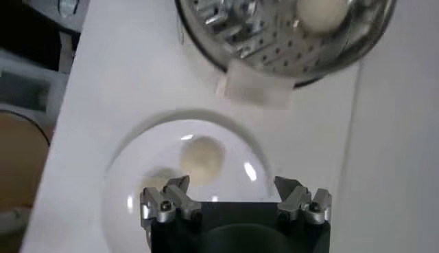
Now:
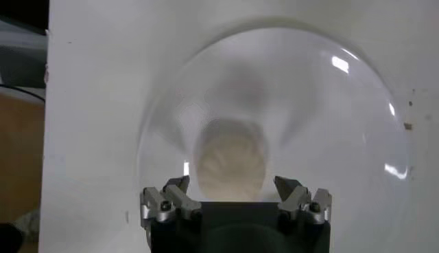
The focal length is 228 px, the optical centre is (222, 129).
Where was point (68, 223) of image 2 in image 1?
[42, 225]
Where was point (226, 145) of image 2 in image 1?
[157, 184]
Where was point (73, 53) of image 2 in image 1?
[70, 116]
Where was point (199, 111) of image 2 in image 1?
[142, 162]
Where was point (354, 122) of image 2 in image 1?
[241, 179]
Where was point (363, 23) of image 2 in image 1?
[255, 119]
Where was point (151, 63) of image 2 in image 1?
[118, 128]
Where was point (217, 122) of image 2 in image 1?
[153, 170]
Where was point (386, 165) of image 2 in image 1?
hidden
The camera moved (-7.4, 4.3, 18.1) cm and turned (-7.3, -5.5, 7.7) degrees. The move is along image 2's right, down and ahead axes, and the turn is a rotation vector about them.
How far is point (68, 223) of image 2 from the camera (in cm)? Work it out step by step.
Match in image 1: (42, 225)
Lens distortion: small
Corrected for the turn = (42, 225) rotated by (7.3, 5.5, -7.7) degrees = (93, 207)
Parallax in x = 93 - 68 = 25 px
Pixels from centre = 93 - 222 = -129 px
Depth = (focal length * move right - pixels from centre * move ahead) / parallax = (228 * (-7.4) - (-129) * 18.1) / 25 = (-1687.2 - (-2334.9)) / 25 = 647.7 / 25 = 25.9 cm
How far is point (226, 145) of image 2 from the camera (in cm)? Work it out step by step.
Match in image 1: (157, 184)
Lens distortion: small
Corrected for the turn = (157, 184) rotated by (7.3, 5.5, -7.7) degrees = (187, 160)
Parallax in x = 187 - 226 = -39 px
Pixels from centre = 187 - 222 = -35 px
Depth = (focal length * move right - pixels from centre * move ahead) / parallax = (228 * (-7.4) - (-35) * 18.1) / (-39) = (-1687.2 - (-633.5)) / (-39) = -1053.7 / (-39) = 27.0 cm
